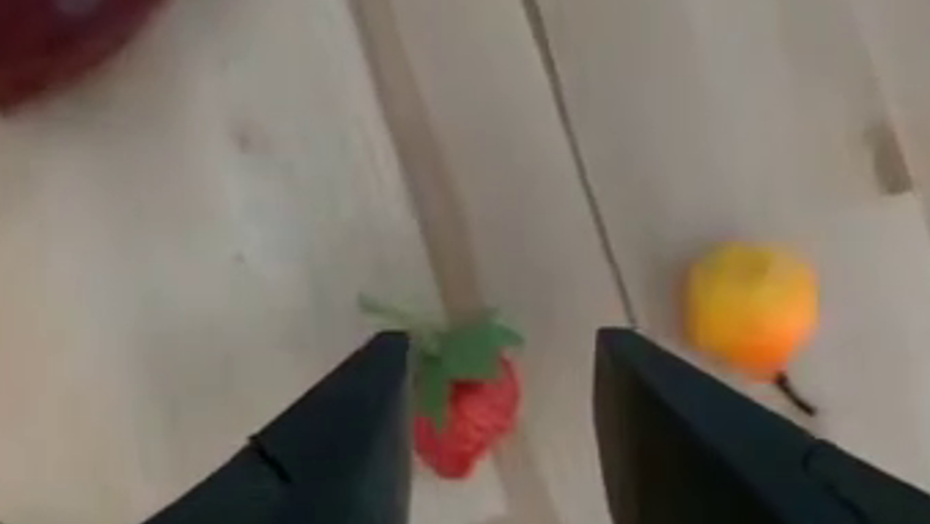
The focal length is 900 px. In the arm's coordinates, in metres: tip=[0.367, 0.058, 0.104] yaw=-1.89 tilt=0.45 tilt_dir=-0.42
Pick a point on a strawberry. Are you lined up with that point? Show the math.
Strawberry: at (467, 404)
Where the gripper would land: (463, 343)
Offset right in the picture ≈ 0.000 m
Offset up in the picture ≈ -0.013 m
Picture right, in the arm's axes = (cos(yaw), sin(yaw)) = (cos(-1.89), sin(-1.89)) = (-0.314, -0.949)
Picture up, in the arm's axes = (-sin(yaw), cos(yaw)) = (0.949, -0.314)
Move = offset right × picture right + offset up × picture up = 0.000 × (-0.314, -0.949) + (-0.013) × (0.949, -0.314) = (-0.012, 0.004) m
Target = tip + move = (0.367, 0.058) + (-0.012, 0.004) = (0.355, 0.062) m
Distance to move = √((-0.012)² + 0.004²) = 0.013 m
Lined up (within 0.02 m)? 0.013 < 0.02, so yes
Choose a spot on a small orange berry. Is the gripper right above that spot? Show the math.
Small orange berry: at (750, 311)
Where the gripper would land: (463, 343)
Offset right in the picture ≈ 0.066 m
Offset up in the picture ≈ 0.007 m
Picture right, in the arm's axes = (cos(yaw), sin(yaw)) = (cos(-1.89), sin(-1.89)) = (-0.314, -0.949)
Picture up, in the arm's axes = (-sin(yaw), cos(yaw)) = (0.949, -0.314)
Move = offset right × picture right + offset up × picture up = 0.066 × (-0.314, -0.949) + 0.007 × (0.949, -0.314) = (-0.014, -0.065) m
Target = tip + move = (0.367, 0.058) + (-0.014, -0.065) = (0.353, -0.007) m
Distance to move = √((-0.014)² + (-0.065)²) = 0.066 m
Lined up (within 0.02 m)? 0.066 ≥ 0.02, so no
